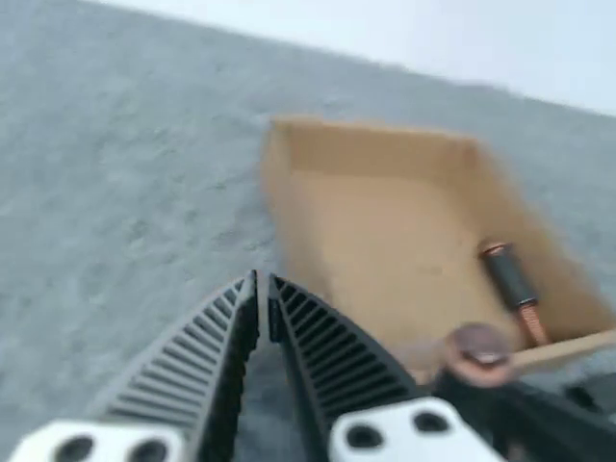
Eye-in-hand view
i need the depth for the box at (x=290, y=192)
1: 21.6cm 2: 12.2cm
1
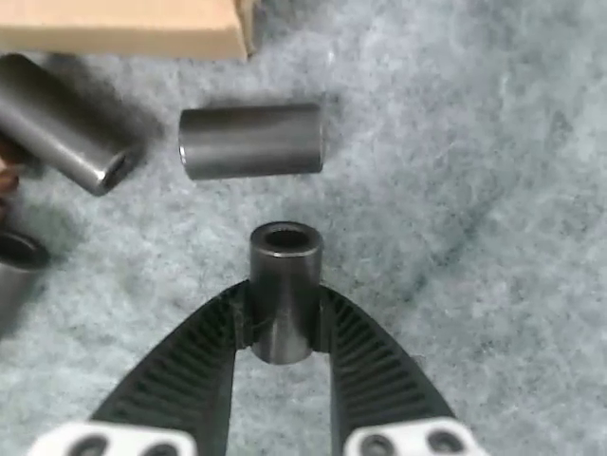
i need the depth for the dark sleeve at (x=284, y=275)
1: 6.5cm 2: 16.5cm 3: 10.3cm 4: 26.3cm
3
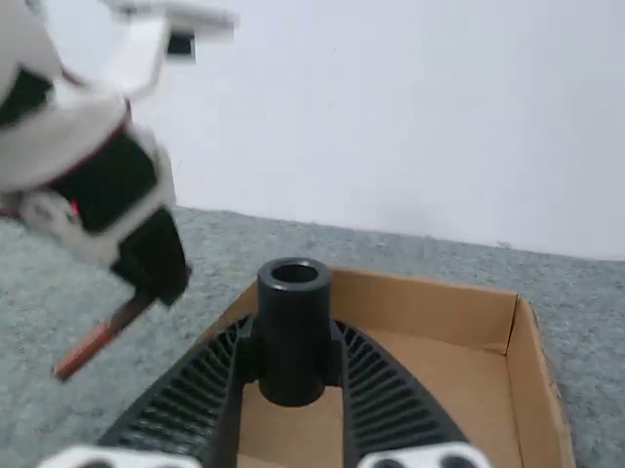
i need the depth for the spot at (x=357, y=149)
1: 44.4cm 2: 95.9cm 3: 207.1cm 4: 447.5cm
1
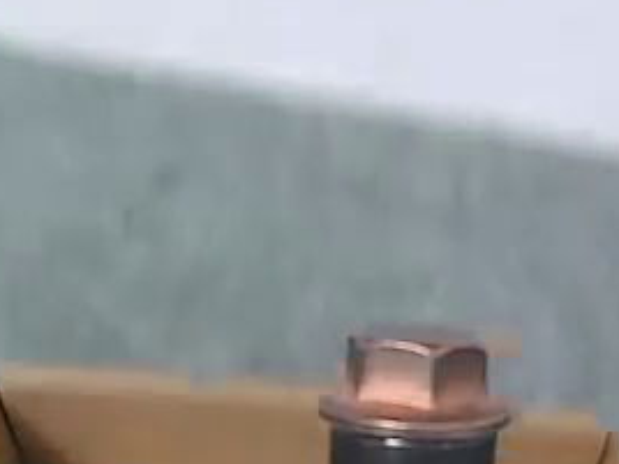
i need the depth for the copper bolt at (x=419, y=379)
1: 5.6cm 2: 34.5cm 3: 10.3cm 4: 18.8cm
3
